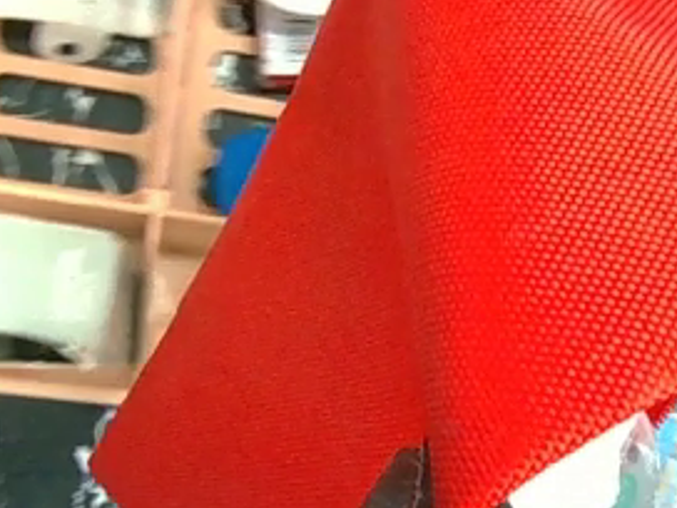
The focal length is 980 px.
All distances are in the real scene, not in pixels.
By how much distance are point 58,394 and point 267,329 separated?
0.203 metres

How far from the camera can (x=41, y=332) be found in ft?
0.815

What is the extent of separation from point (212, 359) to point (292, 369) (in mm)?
24

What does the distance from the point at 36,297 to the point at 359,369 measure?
4.99 inches

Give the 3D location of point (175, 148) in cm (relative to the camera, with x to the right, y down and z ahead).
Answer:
(-6.3, -4.1, 39.9)

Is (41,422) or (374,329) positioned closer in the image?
(374,329)

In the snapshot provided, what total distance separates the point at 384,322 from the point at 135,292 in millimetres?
192

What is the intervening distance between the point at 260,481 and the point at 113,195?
0.246 metres

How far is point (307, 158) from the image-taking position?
172mm

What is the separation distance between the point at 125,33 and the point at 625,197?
1.045 ft

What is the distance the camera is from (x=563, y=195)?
0.400 feet

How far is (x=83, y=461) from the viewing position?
1.268 feet

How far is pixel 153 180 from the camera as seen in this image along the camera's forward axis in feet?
1.273

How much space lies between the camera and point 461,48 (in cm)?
14.2

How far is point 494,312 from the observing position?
0.117m

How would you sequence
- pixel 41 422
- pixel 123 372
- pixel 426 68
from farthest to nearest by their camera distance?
1. pixel 41 422
2. pixel 123 372
3. pixel 426 68

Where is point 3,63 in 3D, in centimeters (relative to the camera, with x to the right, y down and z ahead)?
(-12.5, -7.1, 39.4)

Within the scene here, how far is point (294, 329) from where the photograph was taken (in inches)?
6.46

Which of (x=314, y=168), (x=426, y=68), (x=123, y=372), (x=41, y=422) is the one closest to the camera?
(x=426, y=68)

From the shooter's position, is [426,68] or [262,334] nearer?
[426,68]

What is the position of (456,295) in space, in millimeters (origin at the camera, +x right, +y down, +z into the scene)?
(15, 5, 121)

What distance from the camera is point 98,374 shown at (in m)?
0.345

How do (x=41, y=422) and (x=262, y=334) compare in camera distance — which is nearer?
(x=262, y=334)
